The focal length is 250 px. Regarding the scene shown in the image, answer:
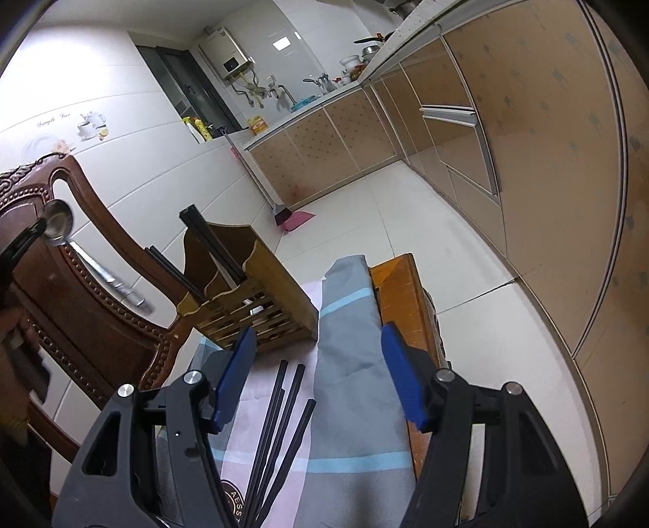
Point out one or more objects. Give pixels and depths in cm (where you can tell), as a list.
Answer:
- pink dustpan (296,219): 203.2 cm
- spoon (59,221)
- wooden utensil holder (251,284): 26.1 cm

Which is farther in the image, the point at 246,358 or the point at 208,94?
the point at 208,94

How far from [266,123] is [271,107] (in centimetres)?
18.5

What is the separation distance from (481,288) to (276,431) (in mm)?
737

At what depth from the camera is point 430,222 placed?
111.1 cm

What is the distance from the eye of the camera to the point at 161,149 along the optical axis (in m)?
1.035

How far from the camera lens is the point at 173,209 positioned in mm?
1026

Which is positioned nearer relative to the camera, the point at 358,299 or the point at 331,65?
the point at 358,299

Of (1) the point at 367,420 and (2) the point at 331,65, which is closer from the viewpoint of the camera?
(1) the point at 367,420

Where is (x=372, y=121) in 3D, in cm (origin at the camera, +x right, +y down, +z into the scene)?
(42.2, -118.1, 180.0)

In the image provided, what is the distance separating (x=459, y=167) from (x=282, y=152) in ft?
5.461

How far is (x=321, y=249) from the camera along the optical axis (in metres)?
1.472

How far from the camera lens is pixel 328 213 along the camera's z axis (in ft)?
6.087

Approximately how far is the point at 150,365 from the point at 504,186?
0.835 m

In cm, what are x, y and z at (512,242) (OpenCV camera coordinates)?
(54.1, -6.2, 55.5)

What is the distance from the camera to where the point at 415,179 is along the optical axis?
1.543 metres

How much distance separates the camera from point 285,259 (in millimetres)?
1617

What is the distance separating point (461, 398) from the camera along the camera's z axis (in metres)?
0.063
